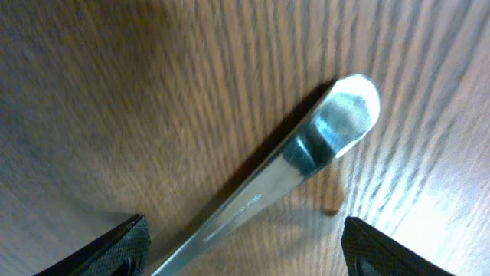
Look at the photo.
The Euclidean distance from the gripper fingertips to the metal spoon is 0.05 m.
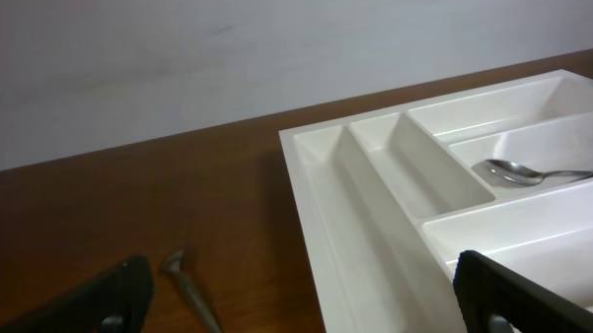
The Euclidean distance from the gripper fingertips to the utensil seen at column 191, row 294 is 0.24 m.
